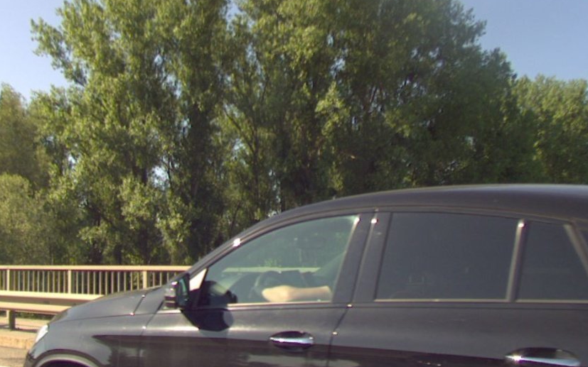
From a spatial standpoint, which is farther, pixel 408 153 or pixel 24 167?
pixel 408 153

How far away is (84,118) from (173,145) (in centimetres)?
934

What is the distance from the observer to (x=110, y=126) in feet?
202

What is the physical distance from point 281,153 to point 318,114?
20.1ft

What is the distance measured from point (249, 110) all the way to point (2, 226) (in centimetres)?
2957

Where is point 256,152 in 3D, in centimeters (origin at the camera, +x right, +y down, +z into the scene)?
(-431, -336, 7910)

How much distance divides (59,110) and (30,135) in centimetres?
2015

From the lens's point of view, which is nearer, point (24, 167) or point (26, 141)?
point (24, 167)

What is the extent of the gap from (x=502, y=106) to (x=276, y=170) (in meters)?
27.7

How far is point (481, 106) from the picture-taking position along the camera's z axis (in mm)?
57688

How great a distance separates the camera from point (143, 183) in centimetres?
6792

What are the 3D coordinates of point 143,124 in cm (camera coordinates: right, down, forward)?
(-1468, -560, 6824)

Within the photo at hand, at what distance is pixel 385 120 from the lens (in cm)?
6143

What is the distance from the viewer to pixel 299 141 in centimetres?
5985

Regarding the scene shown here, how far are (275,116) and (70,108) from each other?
18.4 metres

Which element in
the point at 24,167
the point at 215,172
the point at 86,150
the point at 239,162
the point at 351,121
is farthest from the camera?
the point at 239,162

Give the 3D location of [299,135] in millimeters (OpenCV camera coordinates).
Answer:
(326, -3849, 59613)

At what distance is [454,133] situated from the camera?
204 ft

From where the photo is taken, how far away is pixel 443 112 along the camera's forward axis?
59892mm

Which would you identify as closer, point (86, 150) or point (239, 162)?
point (86, 150)

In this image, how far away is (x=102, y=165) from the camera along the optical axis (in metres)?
58.4

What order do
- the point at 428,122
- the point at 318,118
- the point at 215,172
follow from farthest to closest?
the point at 215,172
the point at 428,122
the point at 318,118

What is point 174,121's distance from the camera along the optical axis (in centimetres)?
5923
